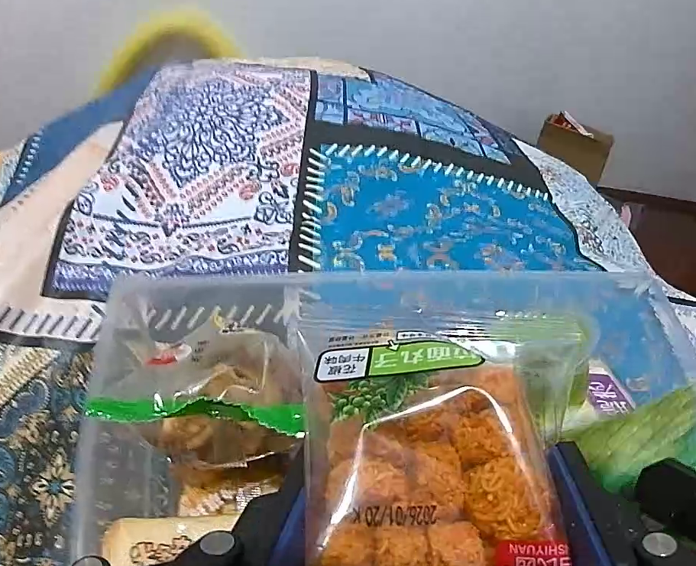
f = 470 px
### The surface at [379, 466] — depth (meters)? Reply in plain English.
Approximately 0.100 m.

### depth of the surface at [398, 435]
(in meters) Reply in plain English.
About 0.105 m from the camera.

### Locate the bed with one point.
[427, 206]

